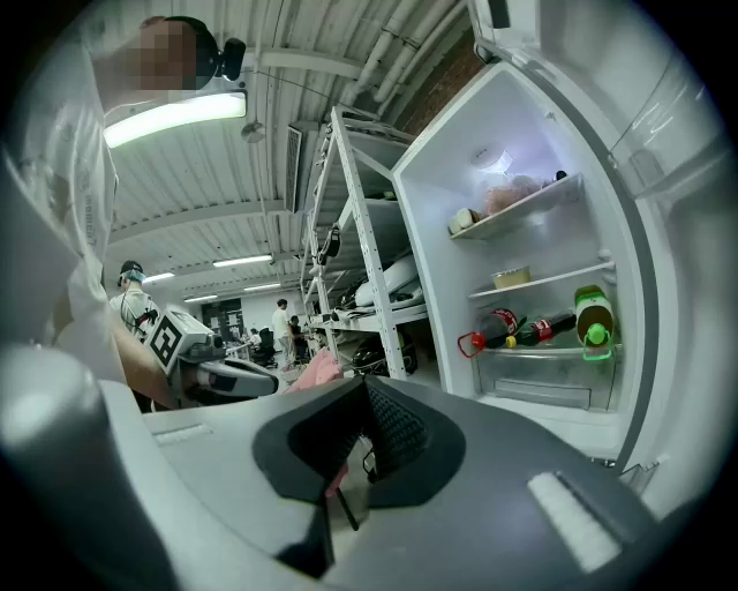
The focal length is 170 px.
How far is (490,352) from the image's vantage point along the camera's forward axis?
1.379ft

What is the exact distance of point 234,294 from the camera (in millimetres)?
4191

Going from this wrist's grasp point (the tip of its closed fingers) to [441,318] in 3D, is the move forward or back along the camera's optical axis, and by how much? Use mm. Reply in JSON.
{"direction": "forward", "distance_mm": 345}

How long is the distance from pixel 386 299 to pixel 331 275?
107.3 cm

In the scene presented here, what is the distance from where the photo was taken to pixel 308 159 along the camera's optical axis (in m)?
1.513

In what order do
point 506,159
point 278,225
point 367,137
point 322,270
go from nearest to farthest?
point 506,159
point 367,137
point 322,270
point 278,225

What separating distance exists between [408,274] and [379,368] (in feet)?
2.110

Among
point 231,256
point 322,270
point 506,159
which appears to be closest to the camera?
point 506,159

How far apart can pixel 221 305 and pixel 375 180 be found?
527.5 cm

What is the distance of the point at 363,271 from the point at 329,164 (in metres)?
1.132

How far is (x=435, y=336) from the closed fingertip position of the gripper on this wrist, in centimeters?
42.0

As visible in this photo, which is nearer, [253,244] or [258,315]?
[253,244]

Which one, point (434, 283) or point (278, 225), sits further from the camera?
point (278, 225)

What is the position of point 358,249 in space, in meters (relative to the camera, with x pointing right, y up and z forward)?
(-0.055, 0.252, 1.059)

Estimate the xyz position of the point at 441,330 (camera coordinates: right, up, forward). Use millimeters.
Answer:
(203, -110, 449)

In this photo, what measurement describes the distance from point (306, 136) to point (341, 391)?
1.946 metres

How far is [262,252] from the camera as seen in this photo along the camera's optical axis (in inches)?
148.75

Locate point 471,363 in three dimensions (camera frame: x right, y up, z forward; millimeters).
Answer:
(318, -221, 465)

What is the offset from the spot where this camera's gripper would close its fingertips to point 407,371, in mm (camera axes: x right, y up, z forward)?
(263, -452, 917)

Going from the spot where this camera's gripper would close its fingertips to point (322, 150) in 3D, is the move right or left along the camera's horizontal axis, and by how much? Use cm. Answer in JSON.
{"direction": "left", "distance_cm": 22.5}

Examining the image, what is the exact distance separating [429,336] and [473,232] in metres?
0.934

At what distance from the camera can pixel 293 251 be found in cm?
398.9

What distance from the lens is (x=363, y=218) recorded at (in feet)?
1.710

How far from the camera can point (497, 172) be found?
43.9 cm

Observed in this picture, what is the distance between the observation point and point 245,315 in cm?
416.2

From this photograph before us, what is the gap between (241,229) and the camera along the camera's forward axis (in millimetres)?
2714

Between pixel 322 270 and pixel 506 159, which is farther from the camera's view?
pixel 322 270
